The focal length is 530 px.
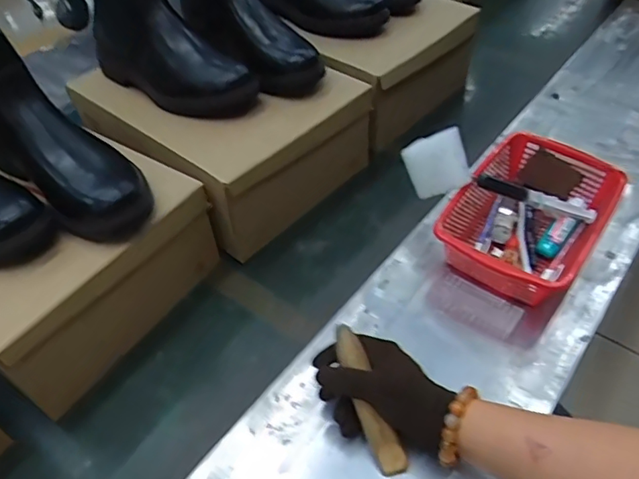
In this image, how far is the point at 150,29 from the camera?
2.152 feet

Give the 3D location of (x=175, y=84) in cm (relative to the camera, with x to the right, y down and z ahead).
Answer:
(-18.4, -19.9, 68.3)

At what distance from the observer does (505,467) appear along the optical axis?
40.0 centimetres

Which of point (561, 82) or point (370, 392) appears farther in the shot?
point (561, 82)

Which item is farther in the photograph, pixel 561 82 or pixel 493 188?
pixel 561 82

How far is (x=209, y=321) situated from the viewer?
23.73 inches

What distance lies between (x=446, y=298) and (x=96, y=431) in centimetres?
39.3

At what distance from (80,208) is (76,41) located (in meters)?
0.704

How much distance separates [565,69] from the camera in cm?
86.3

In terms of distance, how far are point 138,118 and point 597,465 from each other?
1.959 feet

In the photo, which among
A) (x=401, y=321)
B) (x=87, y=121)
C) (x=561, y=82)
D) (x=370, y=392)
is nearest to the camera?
(x=370, y=392)

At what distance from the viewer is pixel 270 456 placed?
0.483 meters

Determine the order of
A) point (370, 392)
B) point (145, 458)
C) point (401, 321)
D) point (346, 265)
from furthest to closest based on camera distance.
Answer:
point (346, 265) > point (401, 321) > point (145, 458) > point (370, 392)

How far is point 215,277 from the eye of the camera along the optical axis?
0.643 metres

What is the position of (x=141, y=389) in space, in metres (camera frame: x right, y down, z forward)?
(-0.186, 0.157, 0.560)

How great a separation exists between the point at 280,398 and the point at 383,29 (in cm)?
56.7

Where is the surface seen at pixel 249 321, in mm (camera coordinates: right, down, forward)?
(-79, 92, 598)

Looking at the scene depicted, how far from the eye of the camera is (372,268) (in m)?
0.647

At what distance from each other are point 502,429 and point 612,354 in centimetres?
114.9

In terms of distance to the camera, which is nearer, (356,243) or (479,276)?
(479,276)

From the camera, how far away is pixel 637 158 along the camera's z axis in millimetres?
752

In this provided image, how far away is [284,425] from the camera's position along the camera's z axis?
501mm

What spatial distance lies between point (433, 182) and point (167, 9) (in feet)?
1.254
